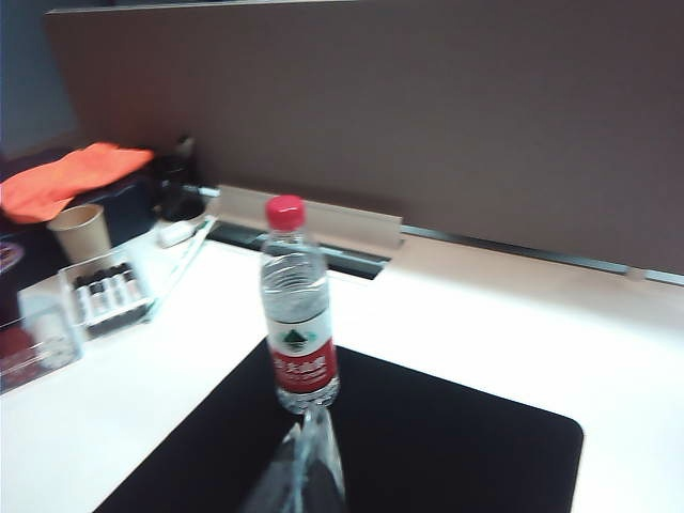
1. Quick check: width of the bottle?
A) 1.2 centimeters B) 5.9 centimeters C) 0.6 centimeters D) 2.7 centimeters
B) 5.9 centimeters
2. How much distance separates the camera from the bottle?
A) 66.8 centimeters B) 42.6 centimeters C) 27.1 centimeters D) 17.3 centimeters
B) 42.6 centimeters
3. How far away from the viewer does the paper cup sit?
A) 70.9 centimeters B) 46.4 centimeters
A) 70.9 centimeters
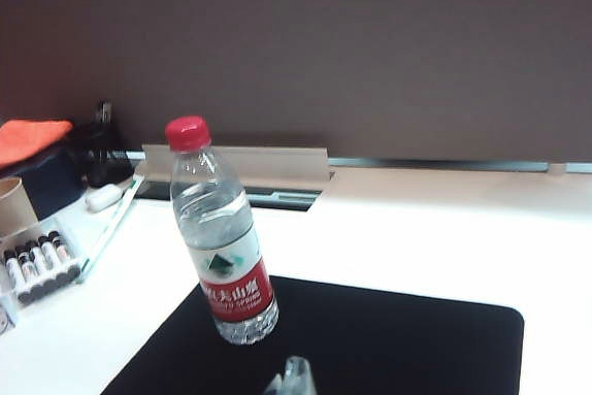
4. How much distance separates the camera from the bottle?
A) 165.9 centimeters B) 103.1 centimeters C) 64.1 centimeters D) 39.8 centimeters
D) 39.8 centimeters
